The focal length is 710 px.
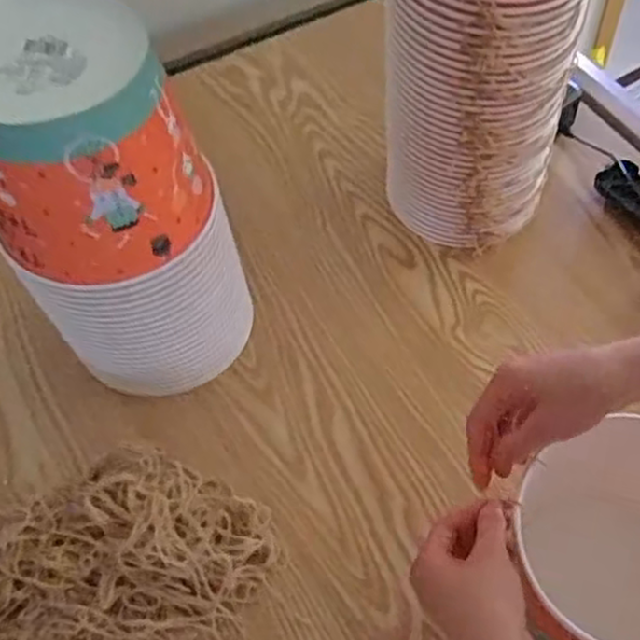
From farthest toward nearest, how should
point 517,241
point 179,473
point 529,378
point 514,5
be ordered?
point 517,241
point 179,473
point 514,5
point 529,378

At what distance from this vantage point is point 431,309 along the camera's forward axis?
69.5 centimetres

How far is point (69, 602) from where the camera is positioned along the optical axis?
0.542 m

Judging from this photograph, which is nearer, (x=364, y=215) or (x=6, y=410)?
(x=6, y=410)

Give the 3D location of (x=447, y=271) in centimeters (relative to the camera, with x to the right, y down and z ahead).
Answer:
(13.4, -4.8, 72.0)

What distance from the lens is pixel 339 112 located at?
855 mm

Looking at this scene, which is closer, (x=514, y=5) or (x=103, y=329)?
(x=514, y=5)

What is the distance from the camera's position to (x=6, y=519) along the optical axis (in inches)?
22.78

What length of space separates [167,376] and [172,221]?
7.00 inches

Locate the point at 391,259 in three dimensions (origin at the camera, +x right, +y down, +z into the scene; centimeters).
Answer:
(7.7, -6.0, 72.8)

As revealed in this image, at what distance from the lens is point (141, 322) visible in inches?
25.48

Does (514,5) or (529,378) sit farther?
(514,5)

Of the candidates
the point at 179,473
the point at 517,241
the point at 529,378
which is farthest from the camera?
the point at 517,241

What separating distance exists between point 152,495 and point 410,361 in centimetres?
25.5

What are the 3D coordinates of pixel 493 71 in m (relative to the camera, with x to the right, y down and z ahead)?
(0.139, -0.194, 0.556)

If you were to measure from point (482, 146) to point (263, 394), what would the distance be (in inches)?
11.64

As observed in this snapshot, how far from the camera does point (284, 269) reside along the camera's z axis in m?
0.724

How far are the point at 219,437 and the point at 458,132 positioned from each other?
0.337 m

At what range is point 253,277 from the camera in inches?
28.13

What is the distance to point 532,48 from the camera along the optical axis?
53.9 centimetres

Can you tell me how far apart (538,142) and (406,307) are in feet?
0.651

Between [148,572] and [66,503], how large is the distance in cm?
8.7

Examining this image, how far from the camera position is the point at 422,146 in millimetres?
630
